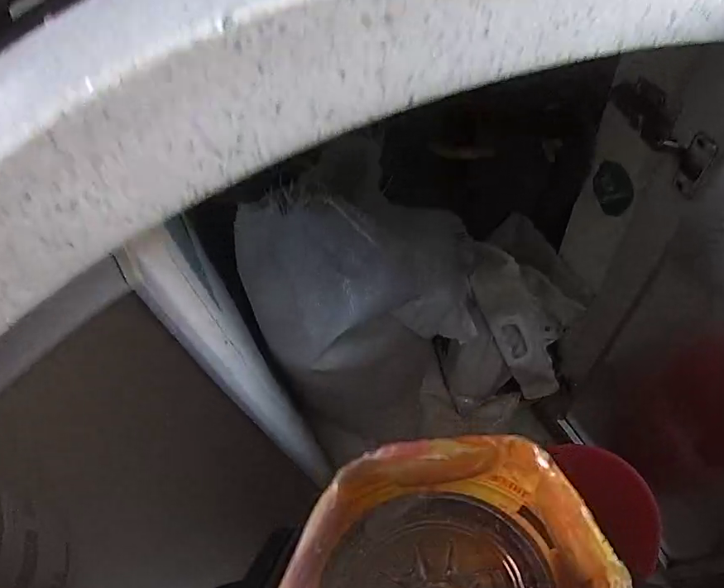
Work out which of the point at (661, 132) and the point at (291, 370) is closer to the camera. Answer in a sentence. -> The point at (661, 132) is closest.
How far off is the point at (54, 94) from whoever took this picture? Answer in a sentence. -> The depth is 95 mm.
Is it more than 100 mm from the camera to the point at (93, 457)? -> Yes
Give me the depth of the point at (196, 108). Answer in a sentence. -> The point at (196, 108) sits about 116 mm away.
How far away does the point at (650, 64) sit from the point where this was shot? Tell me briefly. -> 299 mm, roughly.
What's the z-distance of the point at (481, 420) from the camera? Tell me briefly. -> Maybe 671 mm.
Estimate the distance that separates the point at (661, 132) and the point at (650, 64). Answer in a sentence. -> It comes to 53 mm.
